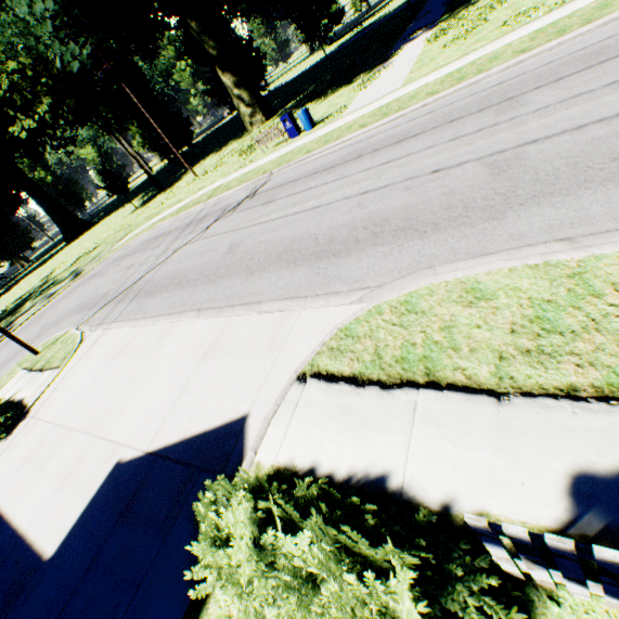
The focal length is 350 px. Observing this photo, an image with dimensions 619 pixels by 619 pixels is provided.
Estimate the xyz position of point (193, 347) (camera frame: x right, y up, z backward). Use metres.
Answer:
(-2.64, -0.85, -7.96)

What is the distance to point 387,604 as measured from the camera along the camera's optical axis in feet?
8.57

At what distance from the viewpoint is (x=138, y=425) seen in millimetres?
7000

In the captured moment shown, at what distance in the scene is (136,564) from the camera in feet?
15.4

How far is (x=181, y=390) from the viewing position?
6978 millimetres

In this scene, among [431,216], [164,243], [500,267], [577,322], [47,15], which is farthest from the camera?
[47,15]

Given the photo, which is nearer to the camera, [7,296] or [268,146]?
[268,146]

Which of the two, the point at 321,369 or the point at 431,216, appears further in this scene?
the point at 431,216

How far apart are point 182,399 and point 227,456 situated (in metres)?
2.07

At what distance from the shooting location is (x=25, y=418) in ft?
34.6

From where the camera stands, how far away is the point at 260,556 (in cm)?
326

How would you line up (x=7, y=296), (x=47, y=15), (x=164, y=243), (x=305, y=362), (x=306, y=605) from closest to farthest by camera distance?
(x=306, y=605)
(x=305, y=362)
(x=164, y=243)
(x=47, y=15)
(x=7, y=296)

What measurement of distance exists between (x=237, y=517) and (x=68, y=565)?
148 inches

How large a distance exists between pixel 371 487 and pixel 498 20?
18866 millimetres

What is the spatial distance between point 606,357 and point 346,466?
2.84 m

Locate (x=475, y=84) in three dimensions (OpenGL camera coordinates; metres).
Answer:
(5.10, 6.94, -10.43)

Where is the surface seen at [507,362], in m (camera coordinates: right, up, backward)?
(2.17, -0.58, -3.80)

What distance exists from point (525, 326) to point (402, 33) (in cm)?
3036

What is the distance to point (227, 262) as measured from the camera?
10.8 metres

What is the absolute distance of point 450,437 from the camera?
358cm

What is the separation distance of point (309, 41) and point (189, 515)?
164ft

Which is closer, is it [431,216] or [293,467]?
[293,467]

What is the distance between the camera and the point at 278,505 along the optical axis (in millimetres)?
3612
